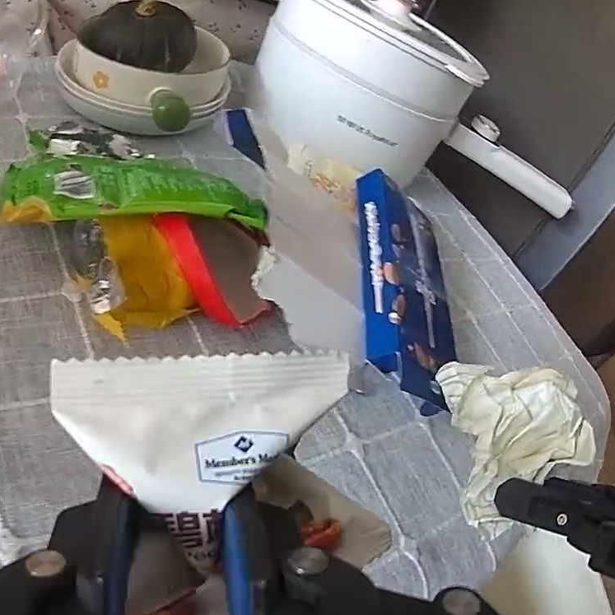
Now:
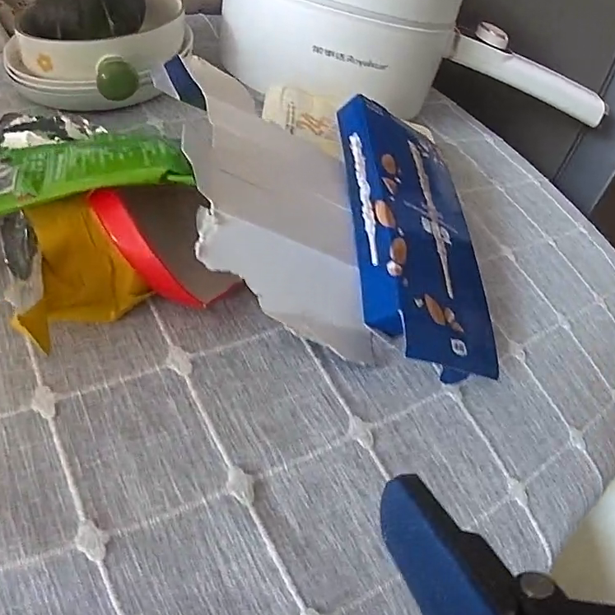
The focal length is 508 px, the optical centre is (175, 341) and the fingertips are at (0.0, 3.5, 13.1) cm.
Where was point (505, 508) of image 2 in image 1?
[461, 521]
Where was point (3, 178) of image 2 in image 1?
[80, 184]
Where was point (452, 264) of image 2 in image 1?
[435, 321]
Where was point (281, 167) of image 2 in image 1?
[314, 220]
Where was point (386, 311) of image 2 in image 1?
[385, 351]
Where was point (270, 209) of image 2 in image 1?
[306, 254]
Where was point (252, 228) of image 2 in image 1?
[296, 269]
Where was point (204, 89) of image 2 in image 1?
[261, 143]
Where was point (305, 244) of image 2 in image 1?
[330, 288]
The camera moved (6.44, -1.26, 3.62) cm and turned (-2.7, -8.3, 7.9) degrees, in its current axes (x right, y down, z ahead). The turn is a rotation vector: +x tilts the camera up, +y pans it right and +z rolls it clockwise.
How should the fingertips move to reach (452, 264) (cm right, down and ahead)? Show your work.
Match in image 1: (435, 321)
Lens distortion: noticeable, but triangulation still works here
Corrected for the turn = (435, 321) rotated by (2.7, 8.3, -7.9) degrees = (530, 250)
Parallax in x = 530 − 452 = 78 px
Pixels from centre = 530 − 175 = 355 px
Depth = (focal length × move right − pixels from centre × move ahead) ÷ parallax = (508 × 6.44 − 355 × 3.62) ÷ 78 = (3271.52 − 1285.1) ÷ 78 = 1986.42 ÷ 78 = 25.5 cm
Right of the camera ≈ 15.8 cm
Down from the camera ≈ -4.3 cm
Offset = (right, down, depth) − fingertips = (15.8, -4.3, 25.5) − (0.0, 3.5, 13.1) = (15.8, -7.8, 12.4) cm
Would closing now pinch that exact spot? no
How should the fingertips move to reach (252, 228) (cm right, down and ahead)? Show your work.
Match in image 1: (296, 269)
Lens distortion: small
Corrected for the turn = (296, 269) rotated by (2.7, 8.3, -7.9) degrees = (365, 218)
Parallax in x = 365 − 252 = 113 px
Pixels from centre = 365 − 175 = 190 px
Depth = (focal length × move right − pixels from centre × move ahead) ÷ parallax = (508 × 6.44 − 190 × 3.62) ÷ 113 = (3271.52 − 687.8) ÷ 113 = 2583.72 ÷ 113 = 22.9 cm
Right of the camera = (x − centre x) × depth ÷ focal length = (252 − 175) × 22.9 ÷ 508 = 3.5 cm
Down from the camera = (y − centre y) × depth ÷ focal length = (228 − 341) × 22.9 ÷ 508 = -5.1 cm
Offset = (right, down, depth) − fingertips = (3.5, -5.1, 22.9) − (0.0, 3.5, 13.1) = (3.5, -8.6, 9.8) cm
Would closing now pinch that exact spot? no
